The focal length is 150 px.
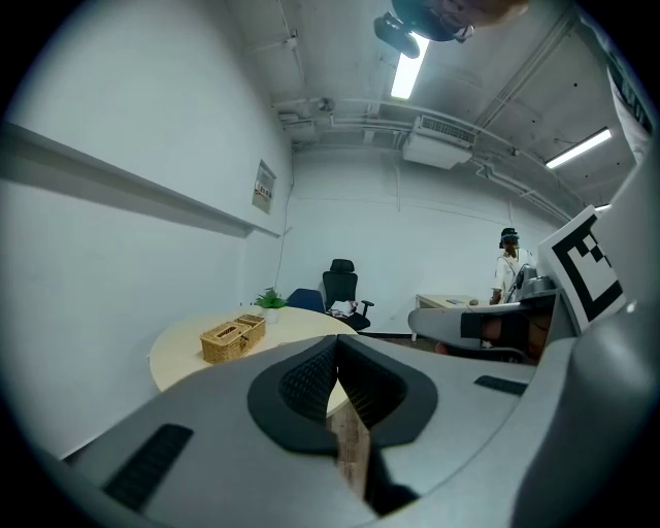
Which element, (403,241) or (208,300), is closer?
(208,300)

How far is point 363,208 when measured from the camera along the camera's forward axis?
7.369 ft

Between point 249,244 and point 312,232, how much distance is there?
37.59 inches

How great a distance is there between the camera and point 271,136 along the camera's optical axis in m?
1.534

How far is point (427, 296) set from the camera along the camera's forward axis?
1.986 m

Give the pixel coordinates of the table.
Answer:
(187, 345)

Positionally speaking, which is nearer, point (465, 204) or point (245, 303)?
point (245, 303)

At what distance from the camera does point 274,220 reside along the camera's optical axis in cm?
198.6

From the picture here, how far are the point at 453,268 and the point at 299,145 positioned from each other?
3139 millimetres

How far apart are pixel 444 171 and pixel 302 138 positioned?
2.445m

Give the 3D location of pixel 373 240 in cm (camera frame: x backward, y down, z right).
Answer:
(-222.6, -28.1, 61.5)

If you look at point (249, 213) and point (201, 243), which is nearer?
point (201, 243)

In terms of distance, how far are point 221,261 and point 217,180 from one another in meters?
0.712

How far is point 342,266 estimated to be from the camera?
2.115m

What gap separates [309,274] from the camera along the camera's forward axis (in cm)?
225.8

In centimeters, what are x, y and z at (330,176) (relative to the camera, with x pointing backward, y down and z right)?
(-228.5, -131.2, -2.0)

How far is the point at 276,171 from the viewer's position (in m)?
1.846

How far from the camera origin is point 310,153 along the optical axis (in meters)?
2.303
